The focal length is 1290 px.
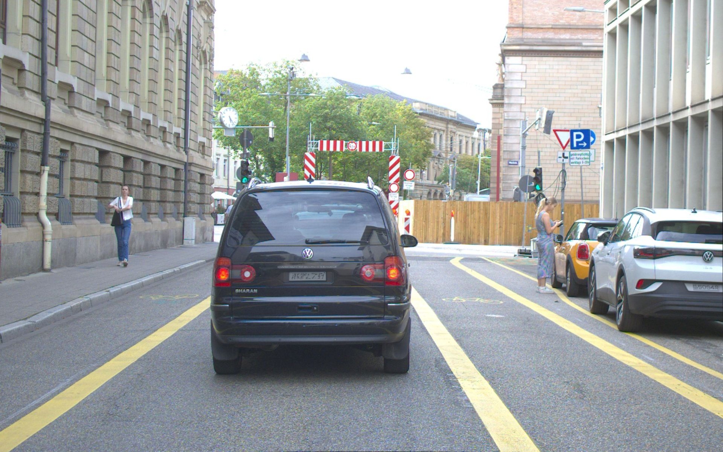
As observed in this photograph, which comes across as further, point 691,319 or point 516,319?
point 516,319

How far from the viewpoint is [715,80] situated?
3242cm

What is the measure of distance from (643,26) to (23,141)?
74.2 feet

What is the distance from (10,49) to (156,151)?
15.4 m

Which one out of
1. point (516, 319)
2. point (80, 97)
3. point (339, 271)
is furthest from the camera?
point (80, 97)

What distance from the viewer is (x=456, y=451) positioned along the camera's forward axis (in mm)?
8017

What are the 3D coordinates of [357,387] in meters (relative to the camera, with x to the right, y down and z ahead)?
(-0.01, 1.39, 10.82)

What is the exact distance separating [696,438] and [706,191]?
24.6 metres

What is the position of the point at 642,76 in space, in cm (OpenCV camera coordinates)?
(885, -449, 4023)

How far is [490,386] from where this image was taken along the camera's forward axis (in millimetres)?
11020

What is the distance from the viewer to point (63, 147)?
26017 mm

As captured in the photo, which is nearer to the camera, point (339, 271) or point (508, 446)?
point (508, 446)

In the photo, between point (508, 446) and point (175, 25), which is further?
point (175, 25)

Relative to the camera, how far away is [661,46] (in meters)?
38.3

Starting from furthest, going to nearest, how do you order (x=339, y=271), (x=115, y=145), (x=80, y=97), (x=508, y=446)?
(x=115, y=145) → (x=80, y=97) → (x=339, y=271) → (x=508, y=446)

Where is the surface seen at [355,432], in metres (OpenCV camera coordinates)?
(-0.02, 1.40, 8.57)

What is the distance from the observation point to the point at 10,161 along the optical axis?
2175 centimetres

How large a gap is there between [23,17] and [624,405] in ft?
56.4

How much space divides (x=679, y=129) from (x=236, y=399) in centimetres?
2831

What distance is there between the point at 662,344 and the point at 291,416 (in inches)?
290

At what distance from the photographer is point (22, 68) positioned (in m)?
23.4

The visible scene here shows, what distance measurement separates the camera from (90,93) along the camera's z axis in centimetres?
2891

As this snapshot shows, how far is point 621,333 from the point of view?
53.9 ft
